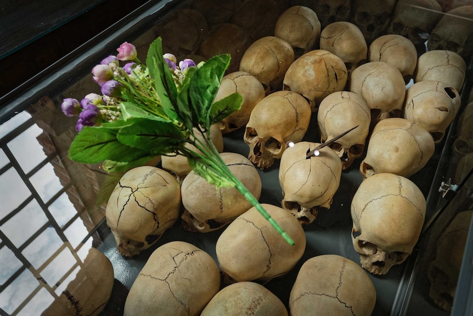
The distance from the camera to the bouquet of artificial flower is 0.785 m.
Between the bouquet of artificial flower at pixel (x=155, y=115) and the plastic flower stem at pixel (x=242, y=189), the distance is 0.157 m.
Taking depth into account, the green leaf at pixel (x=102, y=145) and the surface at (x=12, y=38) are 0.404 m apart.
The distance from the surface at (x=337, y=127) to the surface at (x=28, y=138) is 0.580 m.
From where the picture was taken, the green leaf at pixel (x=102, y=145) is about 0.754 m away.
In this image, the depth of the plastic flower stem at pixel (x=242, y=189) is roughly 0.751 m.
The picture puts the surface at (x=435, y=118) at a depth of 1.167 m.
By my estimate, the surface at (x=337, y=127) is 1.153 m from the camera.
